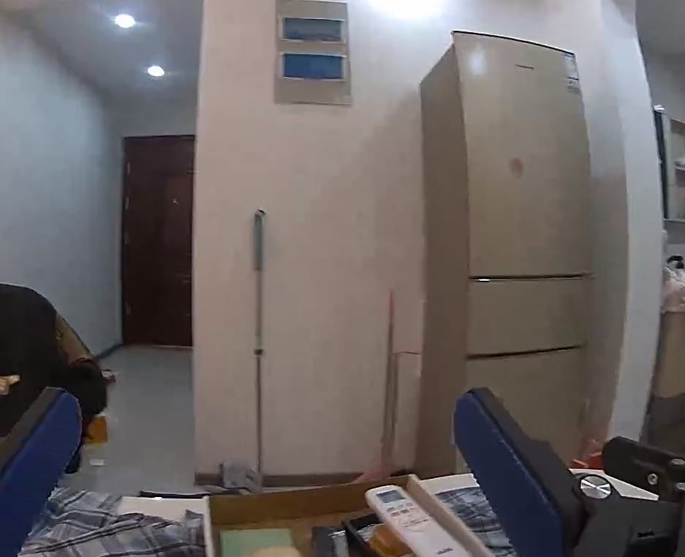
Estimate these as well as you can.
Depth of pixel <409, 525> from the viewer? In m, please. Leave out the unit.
0.37
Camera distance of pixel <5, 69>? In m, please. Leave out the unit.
1.82
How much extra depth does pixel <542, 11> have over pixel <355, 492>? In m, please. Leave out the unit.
1.41
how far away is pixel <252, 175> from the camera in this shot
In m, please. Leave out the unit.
1.73
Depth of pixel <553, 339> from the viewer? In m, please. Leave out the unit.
1.42
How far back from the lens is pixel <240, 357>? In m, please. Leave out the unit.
1.75
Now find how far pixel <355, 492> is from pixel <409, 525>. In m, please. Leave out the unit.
0.11
